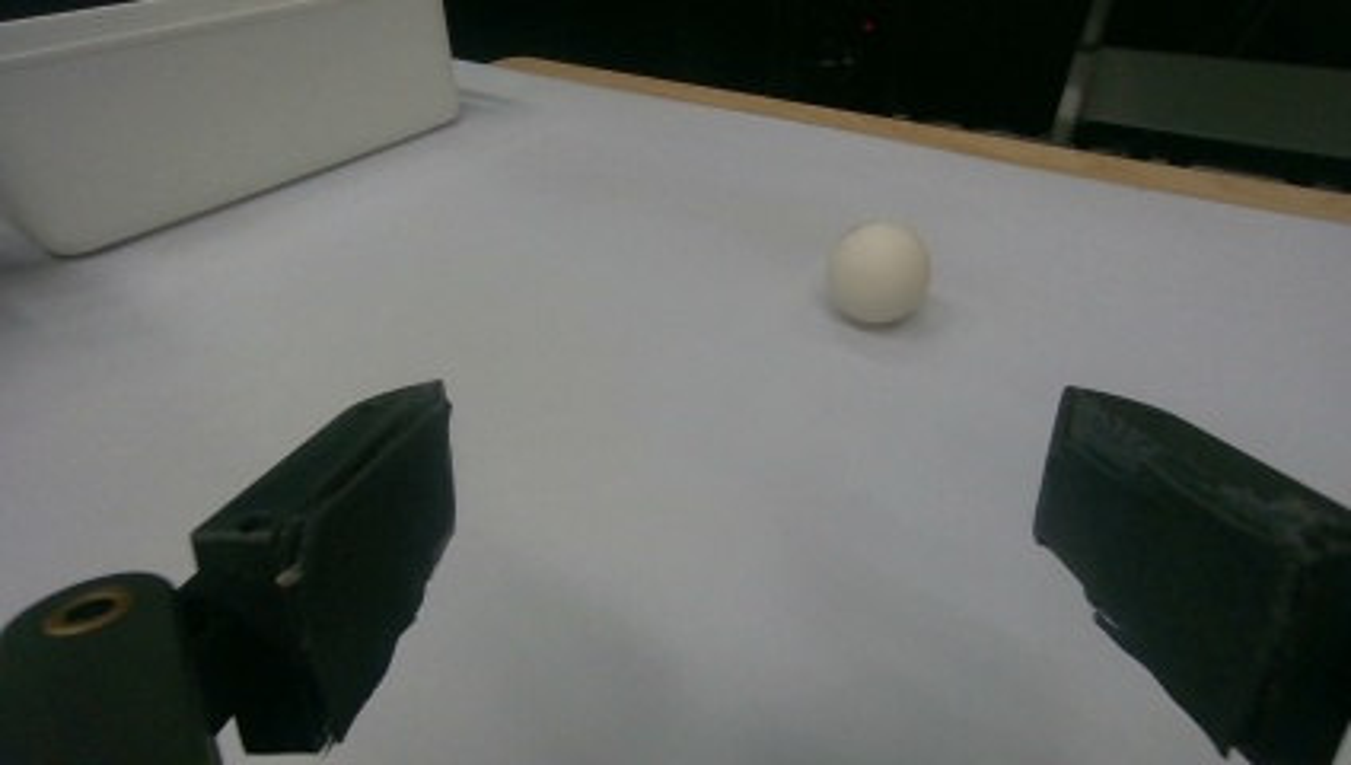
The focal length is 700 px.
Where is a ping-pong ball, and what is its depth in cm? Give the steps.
Pixel: (881, 259)
Opposite edges: (879, 224), (879, 323)
Size in the image = 323 - 224 = 99 px
Actual size ≈ 3.9 cm
Distance = focal length * actual size / size in the image = 700 * 3.9 / 99 = 27.6 cm
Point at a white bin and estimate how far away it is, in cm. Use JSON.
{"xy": [180, 103], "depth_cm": 36.0}
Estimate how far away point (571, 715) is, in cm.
16.9
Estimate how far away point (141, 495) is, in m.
0.229
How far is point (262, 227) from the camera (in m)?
0.381
